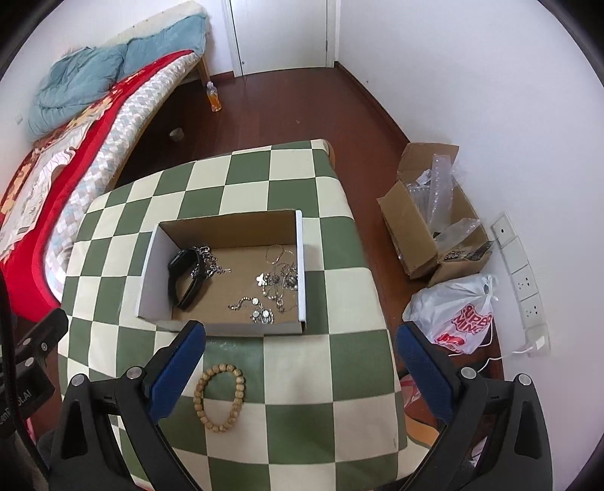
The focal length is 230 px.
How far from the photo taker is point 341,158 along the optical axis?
1024 mm

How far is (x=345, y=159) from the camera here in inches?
40.06

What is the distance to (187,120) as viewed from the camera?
1275 mm

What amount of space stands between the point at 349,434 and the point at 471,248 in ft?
2.07

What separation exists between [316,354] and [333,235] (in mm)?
155

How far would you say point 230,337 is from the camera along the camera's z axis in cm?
25.5

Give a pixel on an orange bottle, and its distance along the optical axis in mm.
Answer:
[214, 97], 1212 mm

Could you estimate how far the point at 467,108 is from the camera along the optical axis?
1.694 feet

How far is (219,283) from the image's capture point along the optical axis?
11.19 inches

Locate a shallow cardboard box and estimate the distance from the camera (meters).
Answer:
[223,329], 0.215 meters

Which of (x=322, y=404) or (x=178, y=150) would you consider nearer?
(x=322, y=404)

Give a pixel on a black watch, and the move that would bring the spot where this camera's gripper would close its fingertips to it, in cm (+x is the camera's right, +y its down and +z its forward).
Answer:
[183, 278], offset (-15.9, -0.7, 15.7)

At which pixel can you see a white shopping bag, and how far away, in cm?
[457, 314], 51.6 cm

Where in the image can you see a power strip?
(525, 287)

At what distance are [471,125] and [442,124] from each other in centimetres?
17.2

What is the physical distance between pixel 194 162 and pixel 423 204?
28.84 inches

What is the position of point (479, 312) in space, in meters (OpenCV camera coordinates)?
(0.445, 0.140, 0.437)

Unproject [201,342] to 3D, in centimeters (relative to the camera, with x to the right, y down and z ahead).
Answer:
(-4.7, 4.1, 9.9)

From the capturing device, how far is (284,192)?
1.144ft

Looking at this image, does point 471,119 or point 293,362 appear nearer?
point 293,362

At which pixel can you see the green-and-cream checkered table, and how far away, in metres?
(340, 397), 0.221 metres

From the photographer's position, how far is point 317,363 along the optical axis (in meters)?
0.24

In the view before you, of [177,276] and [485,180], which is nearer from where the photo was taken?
[177,276]
